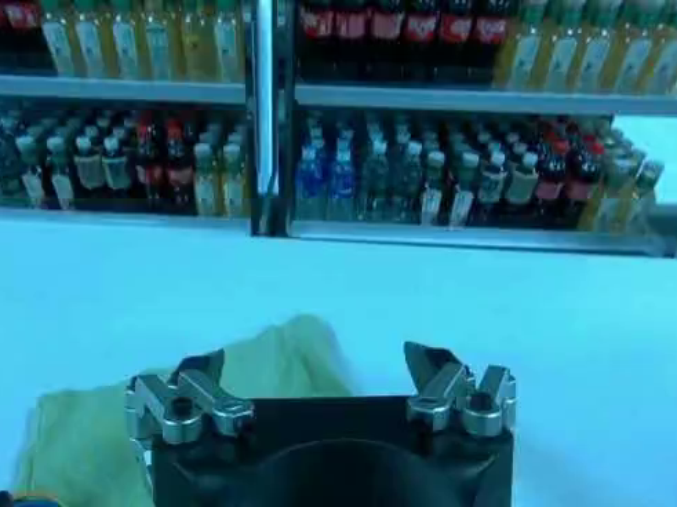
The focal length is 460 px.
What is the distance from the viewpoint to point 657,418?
0.549 metres

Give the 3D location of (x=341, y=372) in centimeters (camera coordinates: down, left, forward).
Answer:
(14.2, -0.2, 54.5)

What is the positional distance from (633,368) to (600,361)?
0.041 meters

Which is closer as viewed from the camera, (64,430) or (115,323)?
(64,430)

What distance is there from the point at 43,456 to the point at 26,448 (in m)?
0.026

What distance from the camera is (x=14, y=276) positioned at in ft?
2.031

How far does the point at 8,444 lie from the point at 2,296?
0.249m

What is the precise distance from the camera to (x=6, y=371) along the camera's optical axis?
48.6 cm

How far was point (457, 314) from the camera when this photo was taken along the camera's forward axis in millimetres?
658

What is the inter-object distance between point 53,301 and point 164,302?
14.8 cm

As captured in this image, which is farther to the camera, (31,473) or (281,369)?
(281,369)

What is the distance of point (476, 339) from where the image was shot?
622mm

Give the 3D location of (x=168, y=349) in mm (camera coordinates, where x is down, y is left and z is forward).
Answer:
(118, 209, 545)

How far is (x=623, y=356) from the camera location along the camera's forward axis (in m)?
0.627

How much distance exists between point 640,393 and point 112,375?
632 millimetres

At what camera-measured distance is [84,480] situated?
1.287 ft

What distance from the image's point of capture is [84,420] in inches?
17.42

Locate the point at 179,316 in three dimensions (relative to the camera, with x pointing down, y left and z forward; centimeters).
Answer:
(8.3, 21.2, 59.3)

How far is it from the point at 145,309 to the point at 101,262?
0.138 m

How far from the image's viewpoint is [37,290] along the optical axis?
0.601 metres

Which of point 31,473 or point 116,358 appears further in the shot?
point 116,358
